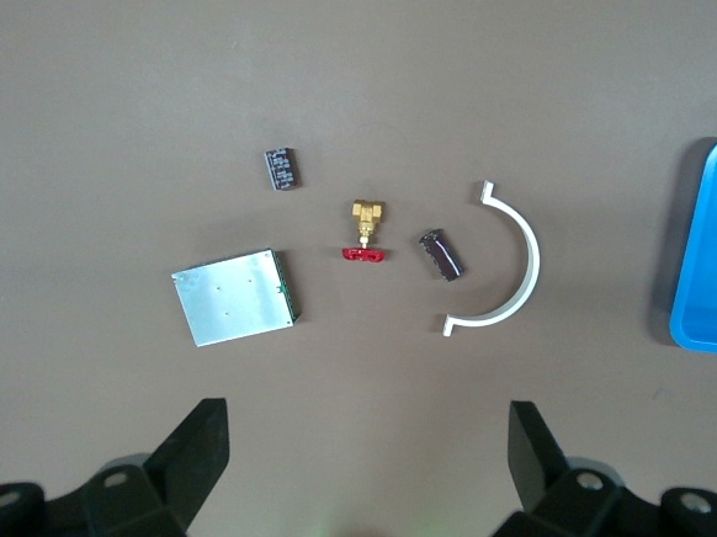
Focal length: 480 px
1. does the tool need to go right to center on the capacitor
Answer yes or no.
Yes.
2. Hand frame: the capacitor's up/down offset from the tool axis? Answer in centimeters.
Moving 1.6 cm up aligns it.
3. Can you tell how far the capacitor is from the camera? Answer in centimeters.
Estimated at 57.9 cm.
